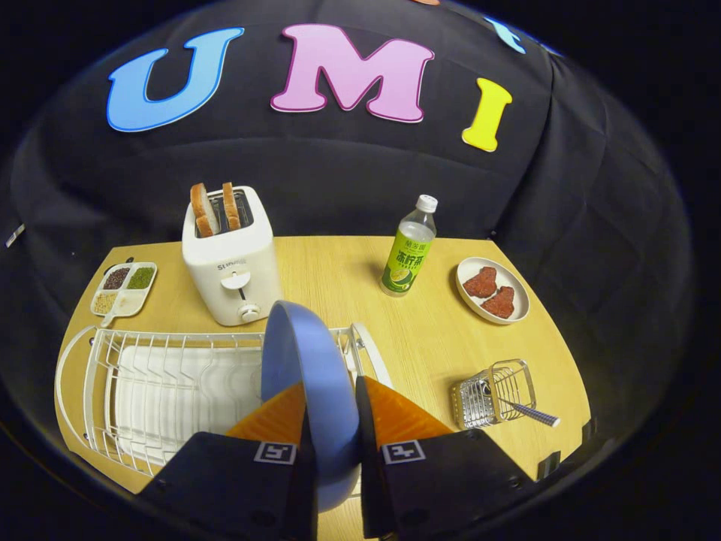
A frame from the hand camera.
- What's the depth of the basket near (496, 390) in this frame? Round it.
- ~25 cm
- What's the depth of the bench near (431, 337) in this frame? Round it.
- ~40 cm
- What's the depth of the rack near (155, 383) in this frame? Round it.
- ~22 cm
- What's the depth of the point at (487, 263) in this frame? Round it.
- ~55 cm
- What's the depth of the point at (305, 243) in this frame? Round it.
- ~54 cm
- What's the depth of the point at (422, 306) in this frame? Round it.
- ~45 cm
